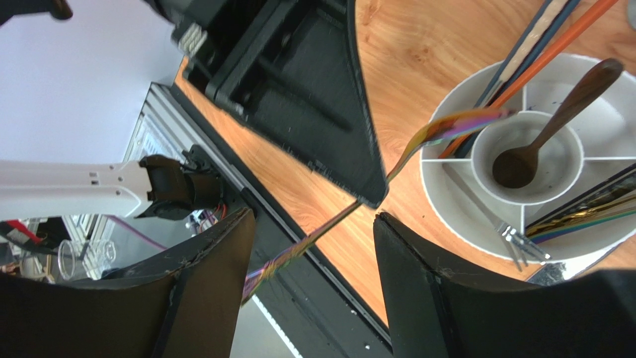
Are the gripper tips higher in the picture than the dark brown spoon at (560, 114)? No
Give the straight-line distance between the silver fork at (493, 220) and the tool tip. 0.179 m
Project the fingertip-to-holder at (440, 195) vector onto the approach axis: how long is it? 0.081 m
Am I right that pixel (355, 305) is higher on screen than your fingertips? No
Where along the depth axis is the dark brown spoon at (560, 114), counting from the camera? 0.183 m
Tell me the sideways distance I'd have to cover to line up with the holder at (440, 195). 0.109 m right
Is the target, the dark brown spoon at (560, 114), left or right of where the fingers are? Right
